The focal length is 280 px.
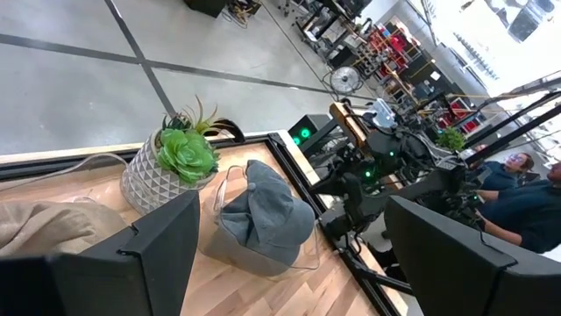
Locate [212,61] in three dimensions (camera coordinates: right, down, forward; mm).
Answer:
(-714, -1019, 2900)

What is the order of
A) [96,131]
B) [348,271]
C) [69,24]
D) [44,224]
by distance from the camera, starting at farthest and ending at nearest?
[69,24]
[96,131]
[348,271]
[44,224]

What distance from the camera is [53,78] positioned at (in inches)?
59.80

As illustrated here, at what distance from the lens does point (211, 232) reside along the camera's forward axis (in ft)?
1.972

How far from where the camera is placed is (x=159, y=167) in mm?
459

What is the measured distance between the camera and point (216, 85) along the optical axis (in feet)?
8.726

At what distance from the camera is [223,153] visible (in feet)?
2.619

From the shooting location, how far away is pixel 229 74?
2971mm

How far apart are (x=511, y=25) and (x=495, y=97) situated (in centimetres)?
106.2

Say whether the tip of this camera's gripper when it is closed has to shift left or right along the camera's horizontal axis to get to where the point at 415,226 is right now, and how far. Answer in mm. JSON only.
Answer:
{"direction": "right", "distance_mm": 32}

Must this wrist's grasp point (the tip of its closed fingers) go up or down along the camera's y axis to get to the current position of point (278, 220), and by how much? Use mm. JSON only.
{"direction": "down", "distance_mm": 98}

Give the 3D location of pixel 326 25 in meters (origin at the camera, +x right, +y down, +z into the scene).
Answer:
(0.855, -2.619, 5.467)

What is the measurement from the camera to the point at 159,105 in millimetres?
1973

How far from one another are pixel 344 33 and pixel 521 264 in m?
5.920

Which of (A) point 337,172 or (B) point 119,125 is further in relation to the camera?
(B) point 119,125

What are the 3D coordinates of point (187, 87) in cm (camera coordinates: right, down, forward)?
(-78.2, -60.1, 232.7)

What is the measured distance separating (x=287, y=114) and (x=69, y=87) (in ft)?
7.277

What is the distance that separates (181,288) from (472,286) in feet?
0.265

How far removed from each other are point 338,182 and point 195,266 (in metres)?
0.346

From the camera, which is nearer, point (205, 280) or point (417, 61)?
point (205, 280)

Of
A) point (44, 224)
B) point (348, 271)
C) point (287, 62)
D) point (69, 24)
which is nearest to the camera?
point (44, 224)

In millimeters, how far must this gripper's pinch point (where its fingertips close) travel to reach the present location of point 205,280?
500

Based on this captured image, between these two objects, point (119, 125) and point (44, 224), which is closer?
point (44, 224)

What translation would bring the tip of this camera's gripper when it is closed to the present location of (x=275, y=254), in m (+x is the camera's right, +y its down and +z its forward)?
(-0.023, 0.172, 0.465)

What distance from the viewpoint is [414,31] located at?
488.9 cm

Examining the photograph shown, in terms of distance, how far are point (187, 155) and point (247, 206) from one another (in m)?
0.165

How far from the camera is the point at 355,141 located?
2.008m
